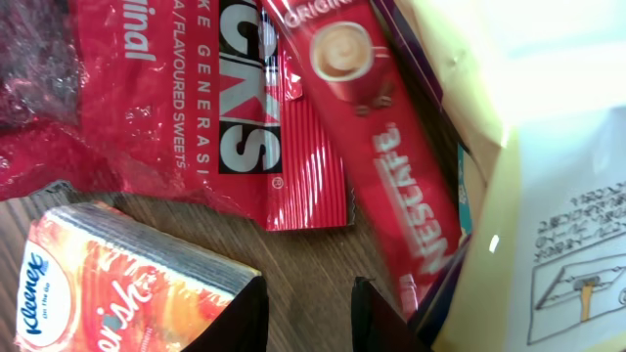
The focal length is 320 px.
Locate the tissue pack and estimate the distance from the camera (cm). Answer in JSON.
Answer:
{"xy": [118, 285], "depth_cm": 10.0}

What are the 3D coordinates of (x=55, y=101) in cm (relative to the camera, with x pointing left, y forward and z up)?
(7.1, 8.8, 2.1)

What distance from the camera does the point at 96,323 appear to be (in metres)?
0.103

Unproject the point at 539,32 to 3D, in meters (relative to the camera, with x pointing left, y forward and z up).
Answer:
(-0.050, 0.068, 0.031)

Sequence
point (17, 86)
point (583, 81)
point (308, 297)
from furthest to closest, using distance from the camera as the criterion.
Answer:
point (308, 297), point (17, 86), point (583, 81)

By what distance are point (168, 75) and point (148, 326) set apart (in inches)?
3.08

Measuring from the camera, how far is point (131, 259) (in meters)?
0.101

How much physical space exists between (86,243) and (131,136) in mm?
43

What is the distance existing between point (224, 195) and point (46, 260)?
0.216 feet

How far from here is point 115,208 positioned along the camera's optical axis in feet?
0.433

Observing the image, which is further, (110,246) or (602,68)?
(110,246)

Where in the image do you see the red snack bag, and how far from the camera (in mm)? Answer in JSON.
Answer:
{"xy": [148, 109], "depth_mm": 86}

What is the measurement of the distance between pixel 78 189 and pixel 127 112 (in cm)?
3.9

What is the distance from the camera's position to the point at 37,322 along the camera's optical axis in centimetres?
10.7

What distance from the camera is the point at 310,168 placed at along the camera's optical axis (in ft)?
0.333

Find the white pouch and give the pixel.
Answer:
[567, 245]

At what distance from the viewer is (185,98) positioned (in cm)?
8.8

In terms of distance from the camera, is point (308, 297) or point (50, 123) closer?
point (50, 123)

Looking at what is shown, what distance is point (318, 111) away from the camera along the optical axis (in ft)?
0.317

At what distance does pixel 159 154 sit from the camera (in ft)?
0.293
